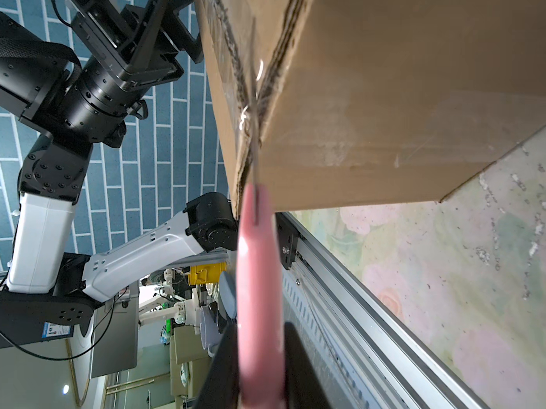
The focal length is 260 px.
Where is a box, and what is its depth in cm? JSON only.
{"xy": [425, 51], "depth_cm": 8.6}
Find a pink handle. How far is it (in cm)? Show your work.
Pixel: (257, 356)
Opposite edges: (237, 297), (281, 296)
Size in the image = √((281 - 237)² + (297 - 296)²) = 44 px
Physical size ≈ 1.1 cm
Depth = focal length × physical size / size in the image = 260 × 1.1 / 44 = 6.5 cm
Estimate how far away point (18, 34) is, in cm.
22.5
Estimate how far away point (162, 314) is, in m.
1.289
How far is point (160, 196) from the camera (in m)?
0.737
